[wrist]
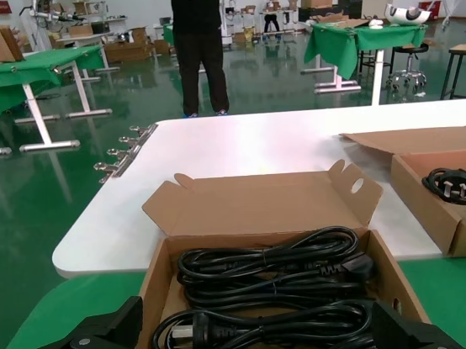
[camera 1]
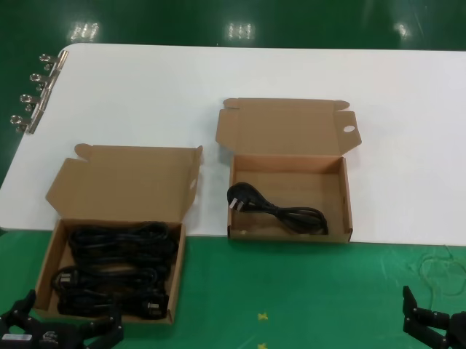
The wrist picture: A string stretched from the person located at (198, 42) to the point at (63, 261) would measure 249 centimeters.
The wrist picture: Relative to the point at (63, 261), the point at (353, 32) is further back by 204 centimeters.
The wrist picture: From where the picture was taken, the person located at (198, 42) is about 262 centimeters away.
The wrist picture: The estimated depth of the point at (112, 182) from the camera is 60 centimeters.
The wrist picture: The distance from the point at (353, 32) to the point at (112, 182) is 243 centimeters.
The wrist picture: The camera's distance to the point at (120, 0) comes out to 600 centimeters.
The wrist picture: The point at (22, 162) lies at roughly 264 centimeters from the camera.
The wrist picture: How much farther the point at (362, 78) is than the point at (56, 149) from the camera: 103 centimeters.
